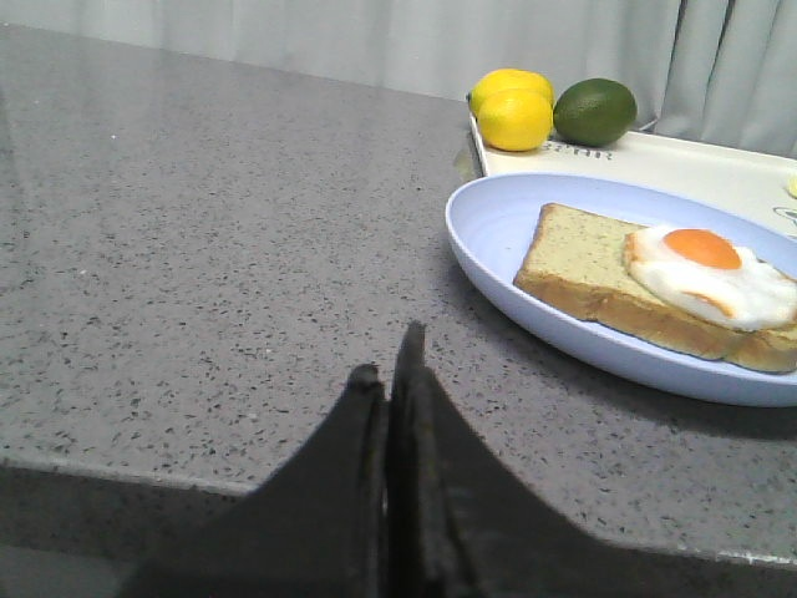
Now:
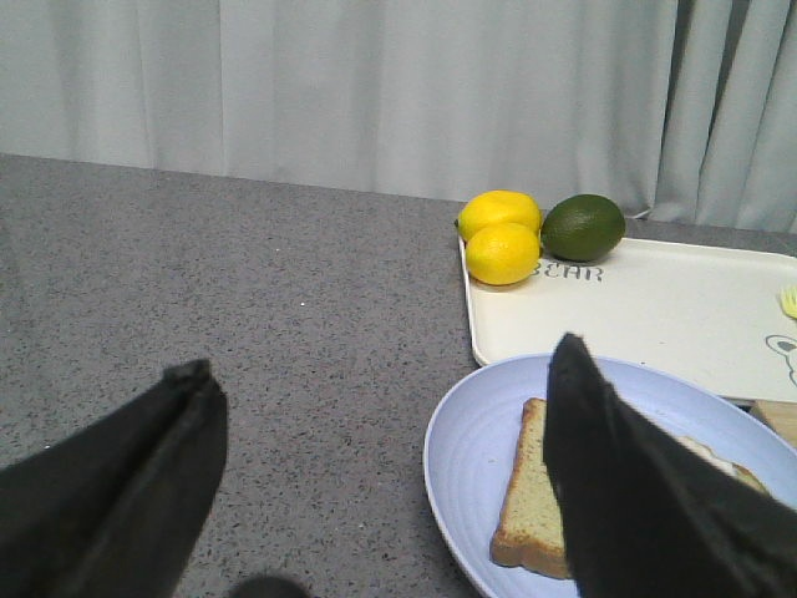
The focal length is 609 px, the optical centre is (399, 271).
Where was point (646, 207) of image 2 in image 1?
[653, 117]
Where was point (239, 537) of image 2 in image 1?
[256, 271]
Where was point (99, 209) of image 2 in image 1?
[104, 68]
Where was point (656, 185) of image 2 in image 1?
[664, 95]
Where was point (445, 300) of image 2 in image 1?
[456, 157]
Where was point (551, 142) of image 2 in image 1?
[562, 43]
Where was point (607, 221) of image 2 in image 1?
[618, 101]
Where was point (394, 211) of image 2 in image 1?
[402, 100]
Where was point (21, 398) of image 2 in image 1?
[27, 168]
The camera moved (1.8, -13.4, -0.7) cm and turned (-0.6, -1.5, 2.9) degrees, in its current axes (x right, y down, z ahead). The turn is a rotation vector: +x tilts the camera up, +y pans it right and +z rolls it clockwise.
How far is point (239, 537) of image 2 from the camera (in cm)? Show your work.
Match in image 1: (256, 271)
Lens distortion: small
With the camera's turn undone = (256, 271) rotated by (0.6, 1.5, -2.9) degrees = (273, 271)
Disparity in y = 271 − 537 = -266 px
Pixels from centre = 271 − 271 = 0 px
Depth = (focal length × move down − pixels from centre × move ahead) ÷ disparity = (609 × (-13.4) − 0 × (-0.7)) ÷ (-266) = (-8160.6 − 0) ÷ (-266) = -8160.6 ÷ (-266) = 30.7 cm
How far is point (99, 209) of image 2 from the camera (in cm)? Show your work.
Match in image 1: (104, 68)
Lens distortion: small
With the camera's turn undone = (104, 68) rotated by (0.6, 1.5, -2.9) degrees = (113, 78)
Disparity in y = 78 − 209 = -131 px
Pixels from centre = 78 − 271 = -193 px
Depth = (focal length × move down − pixels from centre × move ahead) ÷ disparity = (609 × (-13.4) − (-193) × (-0.7)) ÷ (-131) = (-8160.6 − 135.1) ÷ (-131) = -8295.7 ÷ (-131) = 63.3 cm
